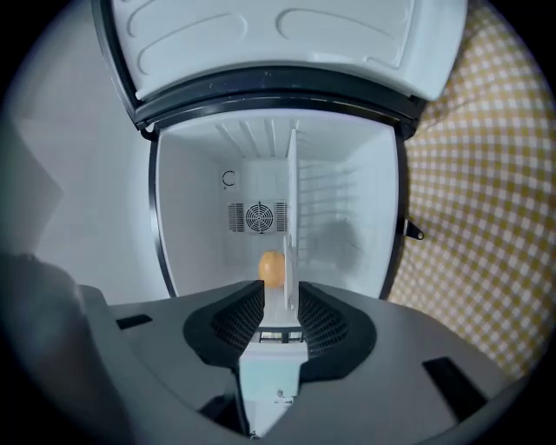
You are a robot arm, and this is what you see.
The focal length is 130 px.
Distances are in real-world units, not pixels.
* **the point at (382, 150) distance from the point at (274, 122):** 203 mm
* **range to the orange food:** 241 mm
